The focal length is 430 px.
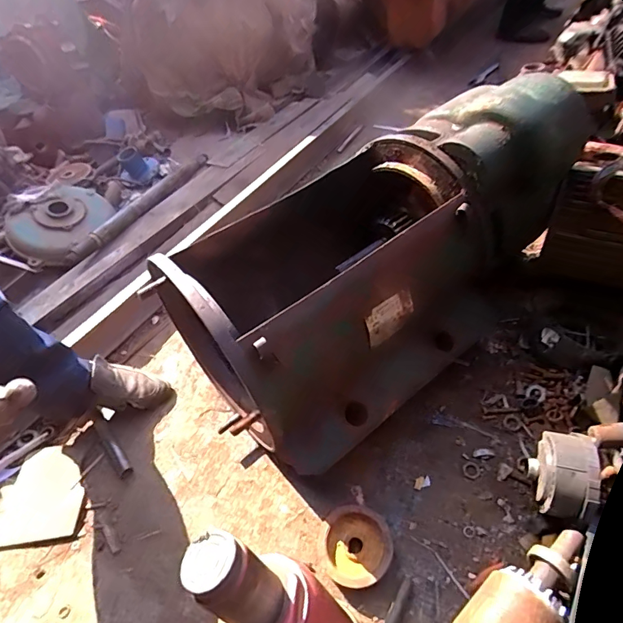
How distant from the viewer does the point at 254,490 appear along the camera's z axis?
0.802m

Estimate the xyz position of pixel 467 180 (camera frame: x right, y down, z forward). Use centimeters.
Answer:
(28.1, -23.6, 77.6)

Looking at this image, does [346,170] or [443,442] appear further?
[346,170]

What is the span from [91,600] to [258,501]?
30.8 centimetres

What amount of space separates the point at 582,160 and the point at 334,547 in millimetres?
923

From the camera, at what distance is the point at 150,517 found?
0.809 meters

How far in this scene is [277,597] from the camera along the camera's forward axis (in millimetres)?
449

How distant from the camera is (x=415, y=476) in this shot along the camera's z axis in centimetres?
77.6

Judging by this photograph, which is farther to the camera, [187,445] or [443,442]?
[187,445]

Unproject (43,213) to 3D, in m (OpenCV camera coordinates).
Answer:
(-0.870, -0.320, 1.400)

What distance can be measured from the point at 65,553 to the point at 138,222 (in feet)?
3.315

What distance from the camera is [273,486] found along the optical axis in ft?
2.628

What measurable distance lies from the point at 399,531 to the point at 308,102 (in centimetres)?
187.4

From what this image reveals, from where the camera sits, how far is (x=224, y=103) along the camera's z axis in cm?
194.0

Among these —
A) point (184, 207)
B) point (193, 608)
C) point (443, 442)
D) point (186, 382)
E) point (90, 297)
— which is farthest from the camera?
point (184, 207)

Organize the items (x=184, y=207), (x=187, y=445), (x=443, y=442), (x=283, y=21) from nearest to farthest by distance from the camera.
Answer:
(x=443, y=442), (x=187, y=445), (x=184, y=207), (x=283, y=21)

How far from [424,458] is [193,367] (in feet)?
1.847

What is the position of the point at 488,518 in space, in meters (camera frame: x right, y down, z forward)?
(0.293, 0.343, 0.712)

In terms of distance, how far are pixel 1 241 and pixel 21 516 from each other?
939 mm

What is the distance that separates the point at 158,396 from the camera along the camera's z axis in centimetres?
95.6

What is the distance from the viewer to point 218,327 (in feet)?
1.907

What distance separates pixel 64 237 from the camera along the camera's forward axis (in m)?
1.375

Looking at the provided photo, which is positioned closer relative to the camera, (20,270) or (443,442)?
(443,442)
